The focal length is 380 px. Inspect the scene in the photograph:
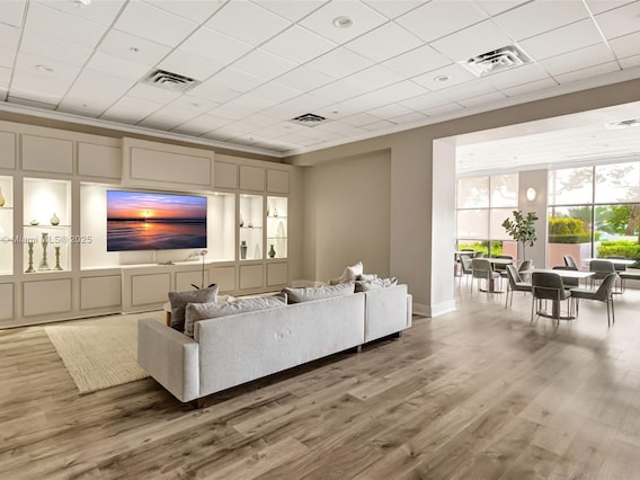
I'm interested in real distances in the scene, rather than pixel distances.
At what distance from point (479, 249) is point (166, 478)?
1202cm

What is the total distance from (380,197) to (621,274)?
5501 mm

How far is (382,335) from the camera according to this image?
477 cm

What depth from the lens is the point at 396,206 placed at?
22.2 feet

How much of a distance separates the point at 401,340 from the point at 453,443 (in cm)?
238

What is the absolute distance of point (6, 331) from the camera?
5077 mm

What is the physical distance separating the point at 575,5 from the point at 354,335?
12.0 feet

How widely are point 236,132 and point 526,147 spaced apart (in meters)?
6.35

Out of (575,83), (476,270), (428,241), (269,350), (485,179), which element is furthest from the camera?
(485,179)

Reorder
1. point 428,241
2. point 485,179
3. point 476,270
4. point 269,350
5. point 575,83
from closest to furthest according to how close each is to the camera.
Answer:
1. point 269,350
2. point 575,83
3. point 428,241
4. point 476,270
5. point 485,179

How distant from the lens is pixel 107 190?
6320mm

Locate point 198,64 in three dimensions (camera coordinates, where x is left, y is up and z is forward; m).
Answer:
(1.35, 1.95, 4.18)

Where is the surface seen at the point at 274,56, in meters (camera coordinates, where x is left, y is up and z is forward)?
(0.49, 1.94, 4.01)

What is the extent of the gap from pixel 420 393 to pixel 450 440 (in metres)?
0.72

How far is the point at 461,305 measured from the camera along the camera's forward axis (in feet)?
23.9

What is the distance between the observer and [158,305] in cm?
668

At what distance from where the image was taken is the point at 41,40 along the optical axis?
11.8 feet

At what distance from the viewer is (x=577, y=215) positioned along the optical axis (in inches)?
419

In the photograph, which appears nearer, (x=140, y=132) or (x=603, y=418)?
(x=603, y=418)

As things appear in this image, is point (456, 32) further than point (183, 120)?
No

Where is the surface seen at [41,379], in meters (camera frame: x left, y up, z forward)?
(2.68, -1.34, 3.55)

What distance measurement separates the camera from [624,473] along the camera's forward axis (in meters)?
2.34

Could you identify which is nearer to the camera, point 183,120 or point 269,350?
point 269,350
